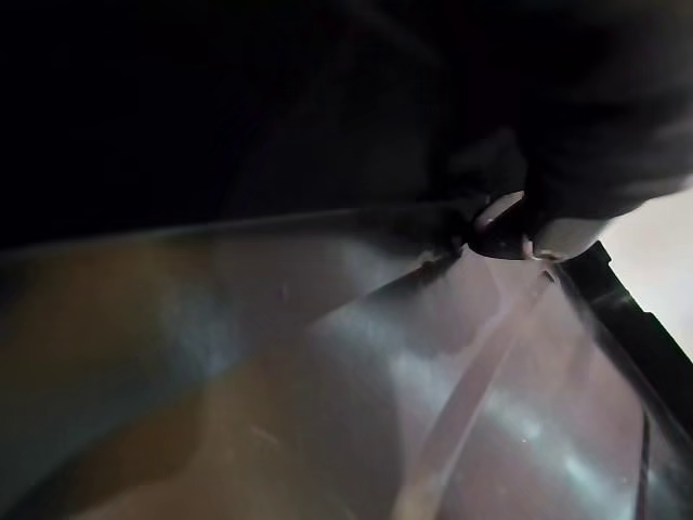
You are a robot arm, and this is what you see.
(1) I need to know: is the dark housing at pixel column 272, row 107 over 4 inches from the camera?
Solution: No
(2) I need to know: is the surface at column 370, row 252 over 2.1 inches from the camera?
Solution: Yes
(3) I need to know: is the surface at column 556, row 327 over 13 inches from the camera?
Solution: No
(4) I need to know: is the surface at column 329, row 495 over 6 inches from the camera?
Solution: No
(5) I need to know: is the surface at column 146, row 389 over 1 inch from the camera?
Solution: Yes
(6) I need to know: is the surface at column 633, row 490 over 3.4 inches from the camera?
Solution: Yes
